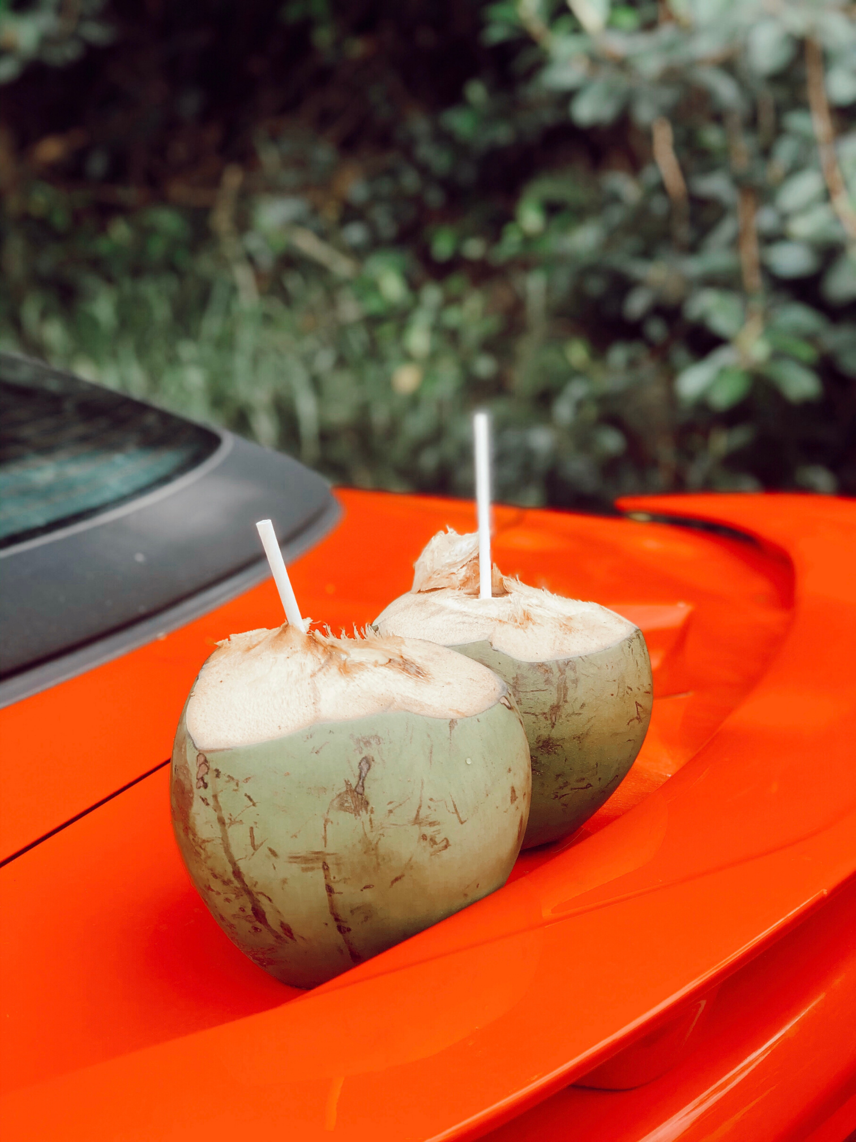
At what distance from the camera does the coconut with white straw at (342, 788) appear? Looks like 25.7 in.
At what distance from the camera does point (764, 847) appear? Looks like 28.1 in.
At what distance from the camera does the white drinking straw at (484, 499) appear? Looks like 32.1 in.
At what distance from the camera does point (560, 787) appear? Looks like 29.9 in.
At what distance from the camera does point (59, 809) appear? Looks like 32.4 in.
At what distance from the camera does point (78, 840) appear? Looks like 31.6 in.
